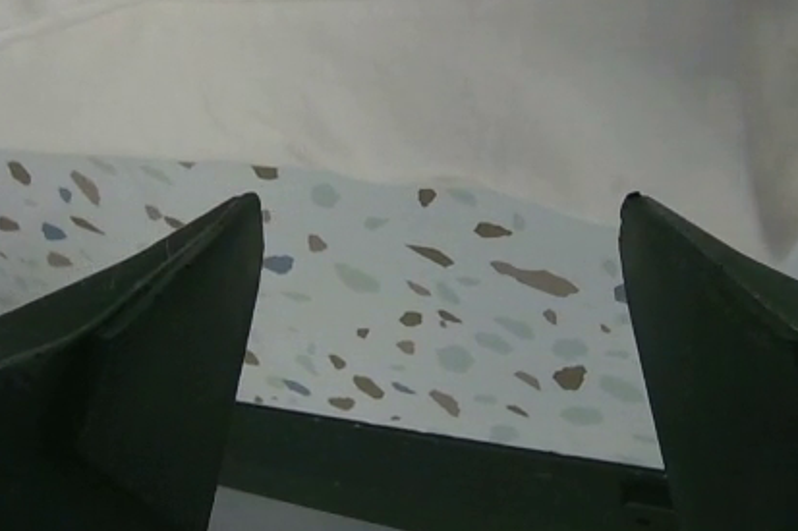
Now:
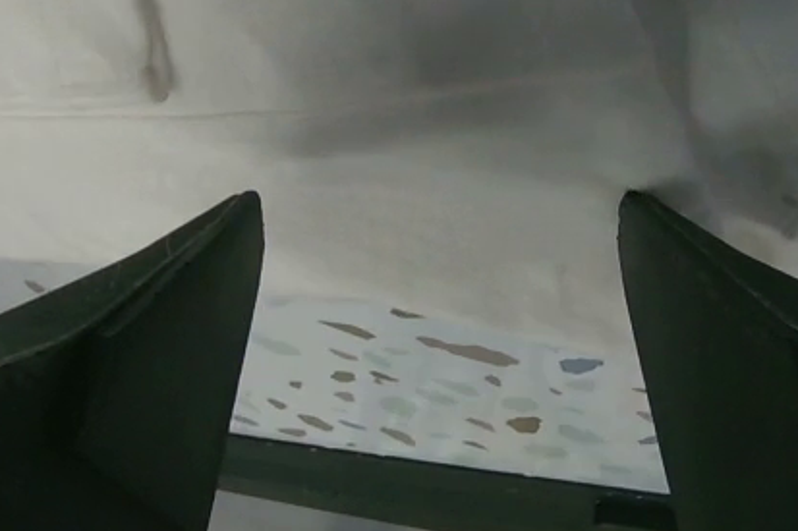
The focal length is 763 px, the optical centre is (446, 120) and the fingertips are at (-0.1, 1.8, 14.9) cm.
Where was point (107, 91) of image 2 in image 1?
out of view
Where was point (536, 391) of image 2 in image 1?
[587, 329]
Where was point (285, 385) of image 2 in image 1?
[352, 334]
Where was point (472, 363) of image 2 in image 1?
[535, 295]
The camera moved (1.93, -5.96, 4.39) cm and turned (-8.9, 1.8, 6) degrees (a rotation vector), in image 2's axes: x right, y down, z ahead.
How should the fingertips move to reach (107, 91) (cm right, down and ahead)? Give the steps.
In image 1: out of view, so can't triangulate
Estimated depth ≈ 15.6 cm
Right of the camera = (x - centre x) * depth / focal length = (107 - 446) * 15.6 / 763 = -6.9 cm
Down from the camera = (y - centre y) * depth / focal length = (91 - 120) * 15.6 / 763 = -0.6 cm
Offset = (right, down, depth) - fingertips = (-6.9, -0.6, 15.6) - (-0.1, 1.8, 14.9) = (-6.8, -2.4, 0.7) cm
Between the fingers? no
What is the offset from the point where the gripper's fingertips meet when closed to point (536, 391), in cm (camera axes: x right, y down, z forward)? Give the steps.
In image 1: (587, 329)
Lens distortion: small
With the camera's turn undone = (587, 329) rotated by (8.9, -1.8, -6) degrees = (573, 191)
Shift in y = 191 - 391 = -200 px
Pixels from centre = 191 - 120 = 71 px
Depth = (focal length * move down - pixels from centre * move ahead) / shift = (763 * (-5.96) - 71 * 4.39) / (-200) = (-4547.48 - 311.69) / (-200) = -4859.17 / (-200) = 24.3 cm
Right of the camera = (x - centre x) * depth / focal length = (536 - 446) * 24.3 / 763 = 2.9 cm
Down from the camera = (y - centre y) * depth / focal length = (391 - 120) * 24.3 / 763 = 8.6 cm
Offset = (right, down, depth) - fingertips = (2.9, 8.6, 24.3) - (-0.1, 1.8, 14.9) = (3.0, 6.8, 9.4) cm
Between the fingers? no
